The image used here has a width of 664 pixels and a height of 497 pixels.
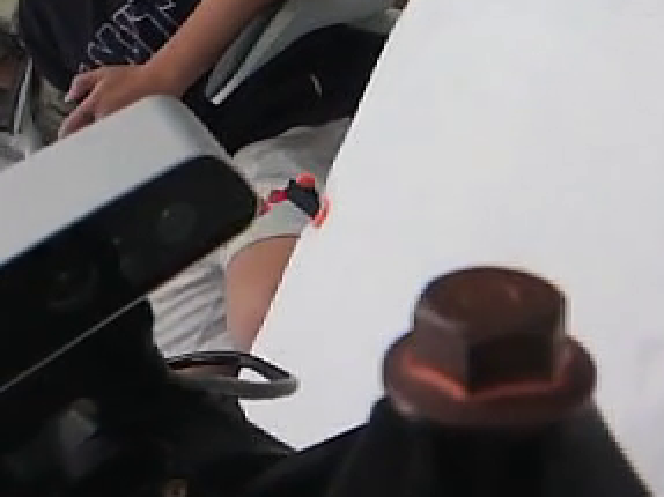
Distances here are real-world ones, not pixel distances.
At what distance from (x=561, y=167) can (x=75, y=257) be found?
365mm

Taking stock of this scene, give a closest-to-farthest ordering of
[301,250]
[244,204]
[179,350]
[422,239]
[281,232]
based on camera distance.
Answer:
[244,204] → [422,239] → [301,250] → [281,232] → [179,350]

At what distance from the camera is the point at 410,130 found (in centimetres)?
65.2

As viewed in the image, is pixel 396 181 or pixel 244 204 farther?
pixel 396 181

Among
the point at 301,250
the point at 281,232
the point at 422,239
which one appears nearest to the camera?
the point at 422,239

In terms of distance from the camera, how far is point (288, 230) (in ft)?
4.275

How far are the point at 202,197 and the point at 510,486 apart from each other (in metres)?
0.076

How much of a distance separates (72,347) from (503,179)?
378 millimetres

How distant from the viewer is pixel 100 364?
0.621ft

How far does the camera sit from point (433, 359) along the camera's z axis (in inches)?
4.19

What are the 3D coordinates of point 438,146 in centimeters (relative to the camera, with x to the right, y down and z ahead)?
(5.7, -5.5, 61.4)

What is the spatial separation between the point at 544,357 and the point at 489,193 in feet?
1.467

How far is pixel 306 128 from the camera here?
4.907 feet

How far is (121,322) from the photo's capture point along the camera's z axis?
0.189 meters

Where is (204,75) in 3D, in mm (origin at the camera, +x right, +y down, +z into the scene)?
(-150, -207, 1373)

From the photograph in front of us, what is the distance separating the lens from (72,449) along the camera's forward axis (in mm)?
186

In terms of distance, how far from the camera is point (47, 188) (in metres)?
0.157

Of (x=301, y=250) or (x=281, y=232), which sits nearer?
(x=301, y=250)

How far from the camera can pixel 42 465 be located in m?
0.187

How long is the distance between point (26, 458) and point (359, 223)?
0.496 m

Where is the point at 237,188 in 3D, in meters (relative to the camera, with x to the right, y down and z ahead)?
(-0.014, -0.009, 0.170)

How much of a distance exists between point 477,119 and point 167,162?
1.439 ft
